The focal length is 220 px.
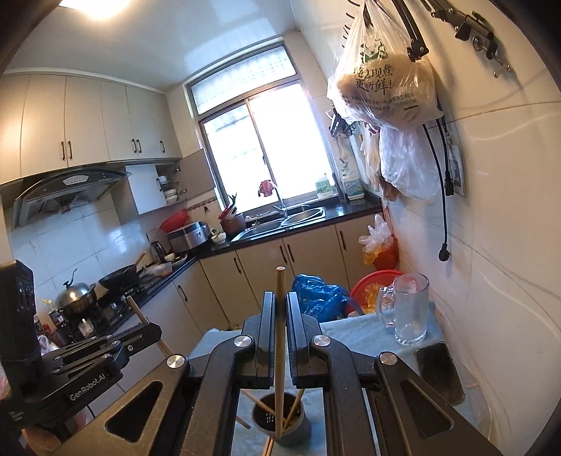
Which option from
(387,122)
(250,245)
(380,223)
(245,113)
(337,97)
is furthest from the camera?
(245,113)

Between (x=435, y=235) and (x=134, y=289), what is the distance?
1.674 metres

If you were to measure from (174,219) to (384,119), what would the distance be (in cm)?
196.8

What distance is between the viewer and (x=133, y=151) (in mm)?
1321

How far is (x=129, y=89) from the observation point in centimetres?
123.0

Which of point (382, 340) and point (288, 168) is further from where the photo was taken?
point (288, 168)

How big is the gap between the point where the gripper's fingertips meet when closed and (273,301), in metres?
0.019

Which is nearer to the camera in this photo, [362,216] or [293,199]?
[362,216]

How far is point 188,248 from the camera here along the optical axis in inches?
64.07

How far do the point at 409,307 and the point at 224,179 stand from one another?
6.820 ft

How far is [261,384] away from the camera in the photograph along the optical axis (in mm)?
64

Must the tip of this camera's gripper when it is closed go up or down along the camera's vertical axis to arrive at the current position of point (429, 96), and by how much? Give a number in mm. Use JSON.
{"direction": "up", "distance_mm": 323}

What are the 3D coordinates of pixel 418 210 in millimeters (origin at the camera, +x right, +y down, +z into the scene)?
(533, -121, 680)

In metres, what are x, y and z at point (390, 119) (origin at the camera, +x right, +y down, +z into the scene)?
(0.249, -0.268, 0.366)

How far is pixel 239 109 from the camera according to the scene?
185.8 centimetres

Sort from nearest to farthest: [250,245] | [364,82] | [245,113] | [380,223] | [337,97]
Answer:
1. [364,82]
2. [337,97]
3. [380,223]
4. [250,245]
5. [245,113]

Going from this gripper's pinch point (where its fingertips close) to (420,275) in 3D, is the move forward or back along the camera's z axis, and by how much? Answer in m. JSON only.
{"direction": "forward", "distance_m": 0.250}

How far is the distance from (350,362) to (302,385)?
19 mm

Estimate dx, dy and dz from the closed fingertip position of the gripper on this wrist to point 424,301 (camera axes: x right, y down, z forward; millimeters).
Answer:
(293, 81, 216)

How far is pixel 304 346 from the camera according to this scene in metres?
0.076

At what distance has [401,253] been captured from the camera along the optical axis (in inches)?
40.89

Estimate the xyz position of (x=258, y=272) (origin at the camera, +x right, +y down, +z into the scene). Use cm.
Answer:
(-13.4, 22.7, 160.1)

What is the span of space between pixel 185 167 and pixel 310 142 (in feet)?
4.221

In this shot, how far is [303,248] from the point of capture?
1.471m

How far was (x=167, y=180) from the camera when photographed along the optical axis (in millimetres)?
1965

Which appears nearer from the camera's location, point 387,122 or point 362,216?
point 387,122

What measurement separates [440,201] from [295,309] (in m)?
0.570
